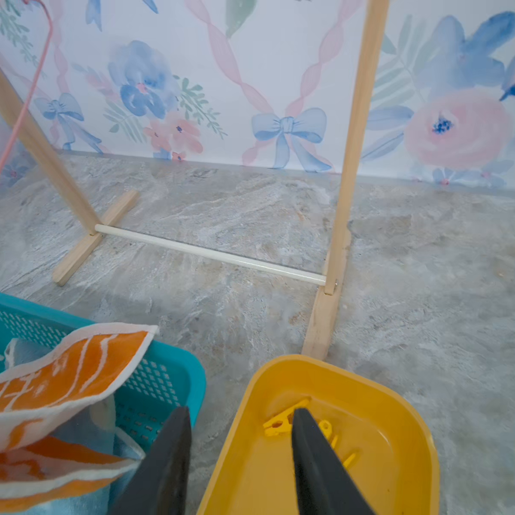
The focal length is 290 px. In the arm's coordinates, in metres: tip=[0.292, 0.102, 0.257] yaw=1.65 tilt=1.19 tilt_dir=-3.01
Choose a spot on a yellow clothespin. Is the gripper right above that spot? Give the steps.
Yellow clothespin: at (276, 426)
Spot straight below the gripper: (282, 492)
Error right in the image ≈ -0.002 m
Error up in the image ≈ 0.053 m
Image right, in the arm's axes = (cos(yaw), sin(yaw)) = (cos(1.65), sin(1.65)) = (-0.079, 0.997)
Image up, in the arm's axes = (-sin(yaw), cos(yaw)) = (-0.997, -0.079)
Move = error right * image right + error up * image up = -0.002 * (-0.079, 0.997) + 0.053 * (-0.997, -0.079) = (-0.053, -0.006) m
New position = tip + move = (0.292, 0.102) + (-0.053, -0.006) = (0.239, 0.096) m
Distance to move = sqrt((-0.053)^2 + (-0.006)^2) = 0.053 m
Lined up (within 0.02 m)? 0.053 >= 0.02, so no
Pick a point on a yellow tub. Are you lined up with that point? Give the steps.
Yellow tub: at (379, 428)
Spot straight below the gripper: (282, 492)
Error right in the image ≈ 0.103 m
Error up in the image ≈ 0.049 m
Image right, in the arm's axes = (cos(yaw), sin(yaw)) = (cos(1.65), sin(1.65)) = (-0.079, 0.997)
Image up, in the arm's axes = (-sin(yaw), cos(yaw)) = (-0.997, -0.079)
Move = error right * image right + error up * image up = 0.103 * (-0.079, 0.997) + 0.049 * (-0.997, -0.079) = (-0.057, 0.099) m
New position = tip + move = (0.292, 0.102) + (-0.057, 0.099) = (0.235, 0.201) m
Distance to move = sqrt((-0.057)^2 + 0.099^2) = 0.114 m
Lined up (within 0.02 m)? 0.114 >= 0.02, so no
